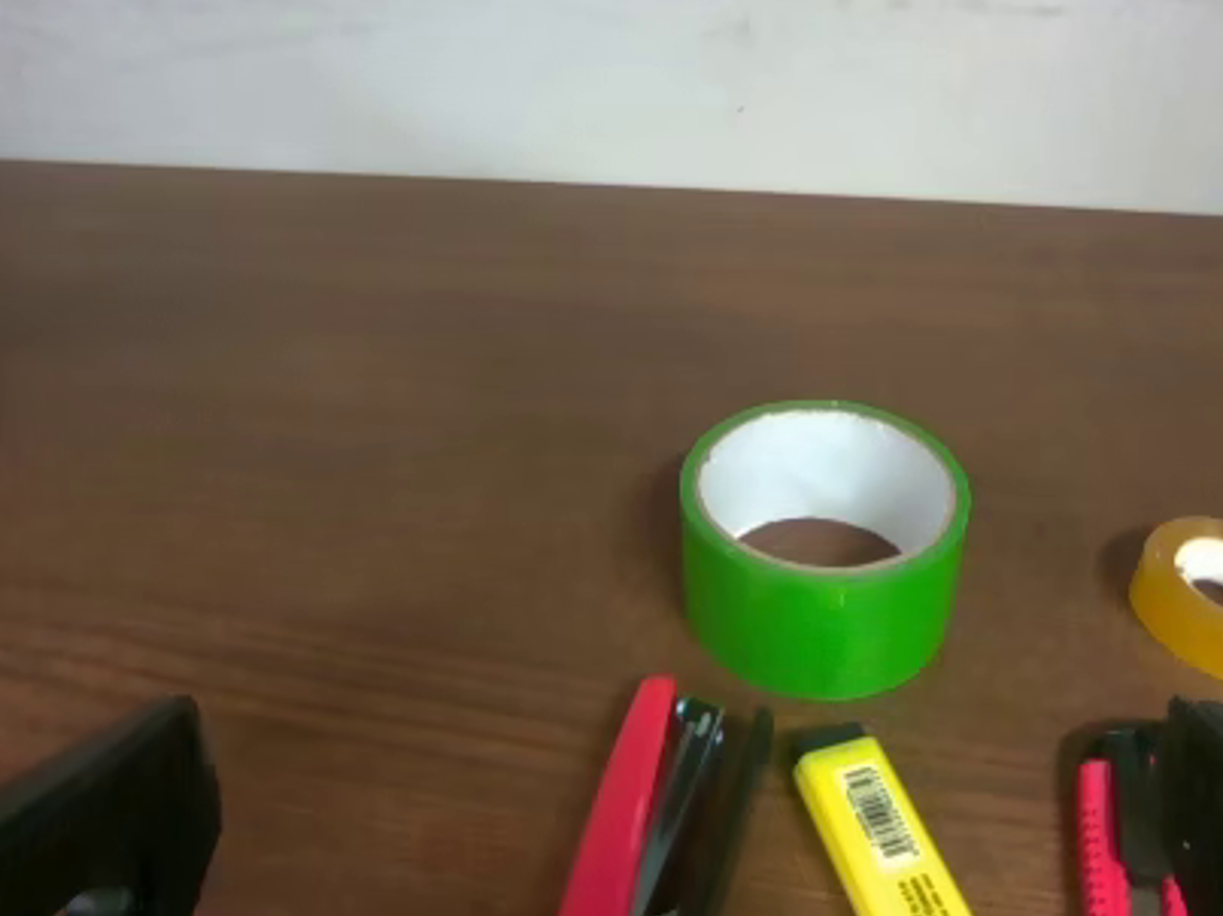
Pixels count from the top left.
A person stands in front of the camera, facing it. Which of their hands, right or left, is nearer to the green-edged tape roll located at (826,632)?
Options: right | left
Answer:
left
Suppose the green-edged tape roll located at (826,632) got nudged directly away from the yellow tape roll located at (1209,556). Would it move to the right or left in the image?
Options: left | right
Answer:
left
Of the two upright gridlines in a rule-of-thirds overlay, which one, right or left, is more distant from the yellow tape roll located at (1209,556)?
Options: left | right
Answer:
left
